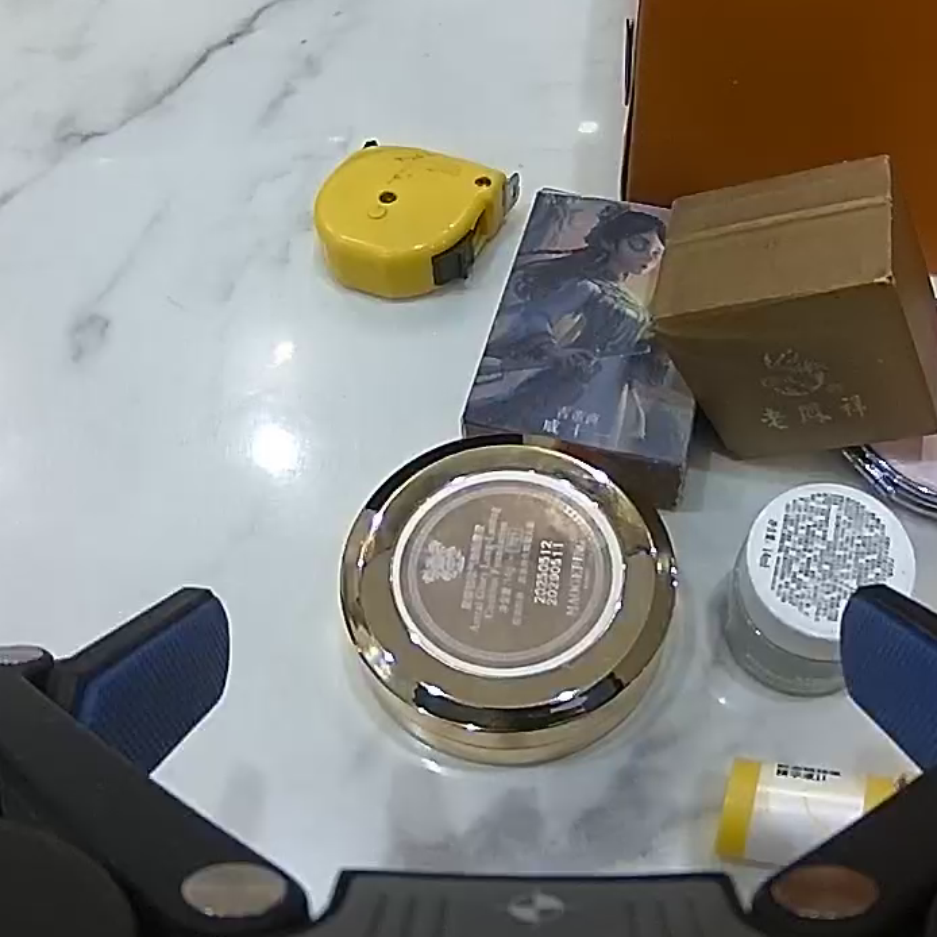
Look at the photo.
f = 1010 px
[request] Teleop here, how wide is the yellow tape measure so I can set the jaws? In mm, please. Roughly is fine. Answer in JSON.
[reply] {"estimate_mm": 55}
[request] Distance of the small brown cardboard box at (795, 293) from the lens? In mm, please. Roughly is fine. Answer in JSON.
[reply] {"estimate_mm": 214}
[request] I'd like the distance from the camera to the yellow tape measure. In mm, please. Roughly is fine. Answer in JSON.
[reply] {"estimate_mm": 296}
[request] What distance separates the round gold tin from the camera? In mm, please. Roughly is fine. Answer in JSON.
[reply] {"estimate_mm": 215}
